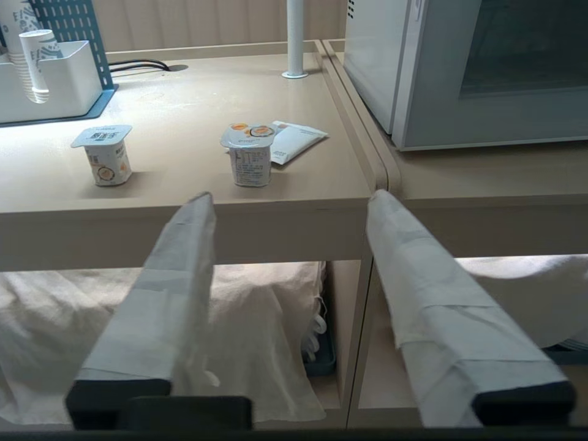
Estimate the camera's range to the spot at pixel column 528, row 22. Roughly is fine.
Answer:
About 47 centimetres
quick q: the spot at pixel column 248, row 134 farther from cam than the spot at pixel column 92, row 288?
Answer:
No
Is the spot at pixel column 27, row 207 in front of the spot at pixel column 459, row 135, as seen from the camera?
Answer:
Yes
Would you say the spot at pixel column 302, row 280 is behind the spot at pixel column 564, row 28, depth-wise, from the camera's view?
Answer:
Yes
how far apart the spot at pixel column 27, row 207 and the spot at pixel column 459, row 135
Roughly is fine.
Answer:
About 55 centimetres
